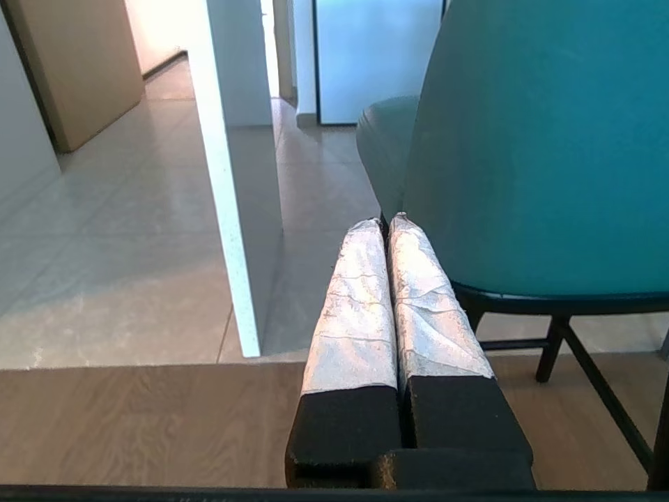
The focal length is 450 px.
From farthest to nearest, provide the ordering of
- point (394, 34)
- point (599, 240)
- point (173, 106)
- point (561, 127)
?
1. point (173, 106)
2. point (394, 34)
3. point (599, 240)
4. point (561, 127)

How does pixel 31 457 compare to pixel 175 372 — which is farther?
pixel 175 372

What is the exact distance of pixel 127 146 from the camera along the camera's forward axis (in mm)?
2407

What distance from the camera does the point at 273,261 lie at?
1.331 metres

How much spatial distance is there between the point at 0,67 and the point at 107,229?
757 mm

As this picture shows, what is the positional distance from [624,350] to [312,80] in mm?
2038

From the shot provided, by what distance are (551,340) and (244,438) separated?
25.44 inches

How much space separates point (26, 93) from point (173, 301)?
1.264 metres

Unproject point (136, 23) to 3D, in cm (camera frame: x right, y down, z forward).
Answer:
(-147.7, -169.6, 342.0)

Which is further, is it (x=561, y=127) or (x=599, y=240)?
(x=599, y=240)

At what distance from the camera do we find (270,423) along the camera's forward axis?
0.927 metres

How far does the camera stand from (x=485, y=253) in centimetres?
34.3

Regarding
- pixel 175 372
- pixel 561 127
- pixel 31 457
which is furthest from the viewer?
pixel 175 372

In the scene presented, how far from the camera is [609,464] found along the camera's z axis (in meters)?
0.835

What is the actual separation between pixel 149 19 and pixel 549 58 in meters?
4.139

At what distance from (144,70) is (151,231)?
2470 millimetres

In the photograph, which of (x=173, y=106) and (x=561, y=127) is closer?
(x=561, y=127)

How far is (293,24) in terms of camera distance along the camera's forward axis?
238.4cm

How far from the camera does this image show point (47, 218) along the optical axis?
1.724 metres

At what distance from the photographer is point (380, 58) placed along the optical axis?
2.322m

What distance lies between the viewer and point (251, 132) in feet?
3.386

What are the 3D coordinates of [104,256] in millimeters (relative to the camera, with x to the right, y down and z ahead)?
(-742, 17, 1480)

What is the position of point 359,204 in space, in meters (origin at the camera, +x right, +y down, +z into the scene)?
(0.098, -0.179, 1.761)
